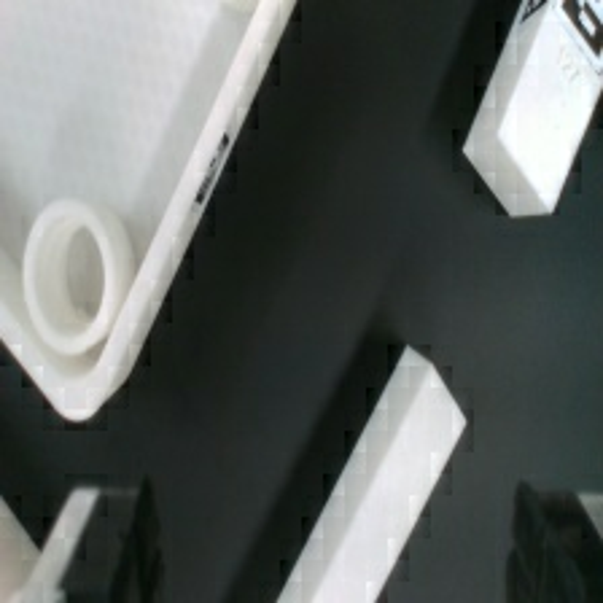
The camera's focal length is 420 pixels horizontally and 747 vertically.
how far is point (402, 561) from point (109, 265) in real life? 6.0 inches
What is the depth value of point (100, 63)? That's 7.2 inches.
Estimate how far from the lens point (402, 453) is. It's 6.9 inches away.
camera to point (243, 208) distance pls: I'd say 7.6 inches.
